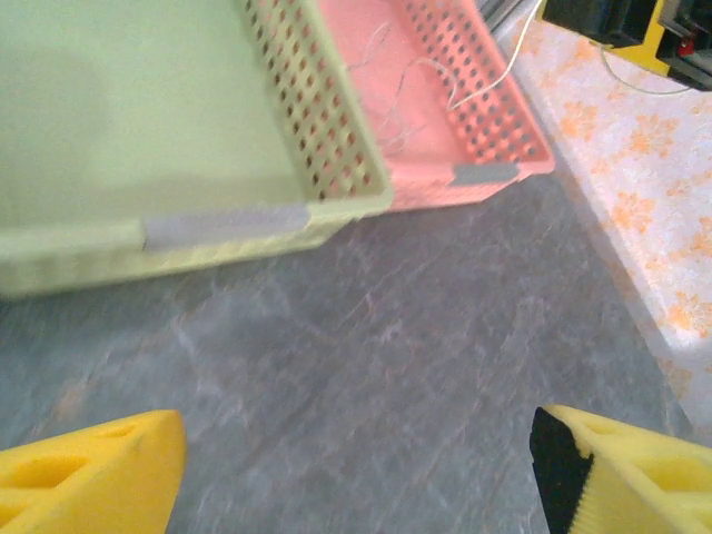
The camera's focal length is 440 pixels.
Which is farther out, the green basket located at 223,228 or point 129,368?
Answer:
point 129,368
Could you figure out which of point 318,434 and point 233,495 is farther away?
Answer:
point 318,434
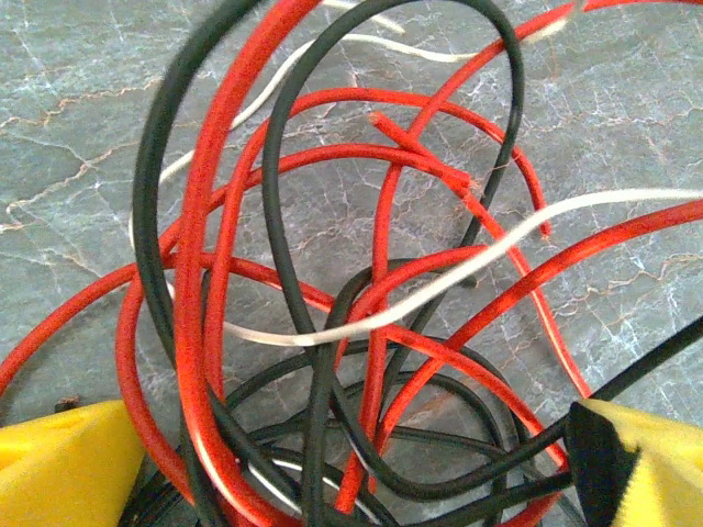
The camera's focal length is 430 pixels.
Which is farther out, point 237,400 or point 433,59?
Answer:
point 433,59
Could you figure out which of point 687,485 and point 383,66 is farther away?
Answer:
point 383,66
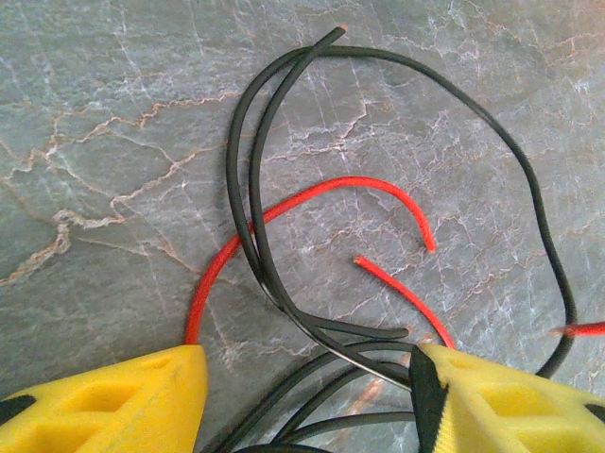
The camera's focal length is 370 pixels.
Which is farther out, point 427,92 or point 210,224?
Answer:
point 427,92
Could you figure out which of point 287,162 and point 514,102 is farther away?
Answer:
point 514,102
